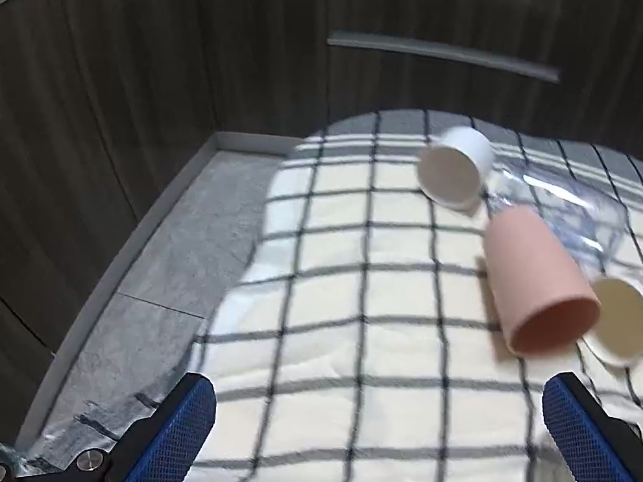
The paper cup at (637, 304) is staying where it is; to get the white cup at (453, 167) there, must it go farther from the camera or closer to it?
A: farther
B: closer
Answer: B
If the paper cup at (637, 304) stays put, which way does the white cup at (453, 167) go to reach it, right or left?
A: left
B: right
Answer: B
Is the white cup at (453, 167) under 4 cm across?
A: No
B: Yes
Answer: A
